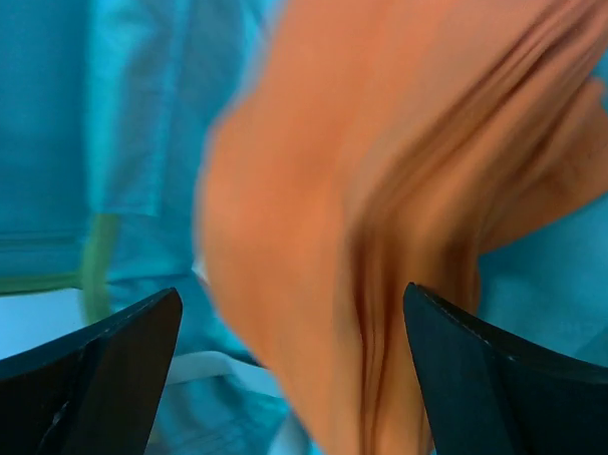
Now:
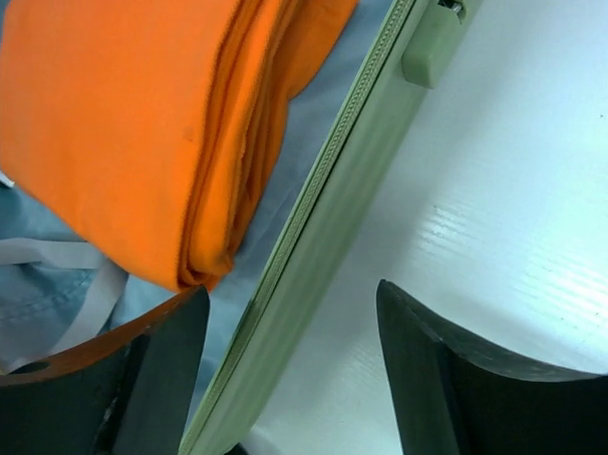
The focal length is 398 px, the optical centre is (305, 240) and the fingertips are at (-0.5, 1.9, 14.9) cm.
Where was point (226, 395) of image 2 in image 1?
out of view
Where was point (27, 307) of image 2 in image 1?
[221, 438]
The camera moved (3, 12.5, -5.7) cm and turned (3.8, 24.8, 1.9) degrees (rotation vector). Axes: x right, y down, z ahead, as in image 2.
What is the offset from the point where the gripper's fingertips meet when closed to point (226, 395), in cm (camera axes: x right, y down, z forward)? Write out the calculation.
In image 1: out of view, so can't triangulate
Depth by eye ~ 17.0 cm
Right of the camera = (x - centre x) * depth / focal length = (226 - 305) * 17.0 / 398 = -3.4 cm
Down from the camera = (y - centre y) * depth / focal length = (395 - 240) * 17.0 / 398 = 6.6 cm
Offset = (right, down, depth) - fingertips = (-3.4, 6.6, 17.0) - (-0.5, 1.9, 14.9) = (-2.9, 4.7, 2.1) cm
Is that point where the fingertips would close? no
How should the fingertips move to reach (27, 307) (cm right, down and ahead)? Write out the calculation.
In image 1: (221, 438)
Lens distortion: small
Corrected for the turn = (221, 438) rotated by (-3.8, -24.8, -1.9) degrees = (9, 528)
Parallax in y = 528 - 307 = 221 px
Pixels from centre = 528 - 240 = 288 px
Depth = (focal length * move down - pixels from centre * move ahead) / parallax = (398 * 12.5 - 288 * (-5.7)) / 221 = (4975 - (-1641.6)) / 221 = 6616.6 / 221 = 29.9 cm
Right of the camera ~ -21.2 cm
Down from the camera ~ 5.1 cm
Offset = (right, down, depth) - fingertips = (-21.2, 5.1, 29.9) - (-0.5, 1.9, 14.9) = (-20.7, 3.2, 15.0) cm
Is that point where the fingertips would close? no
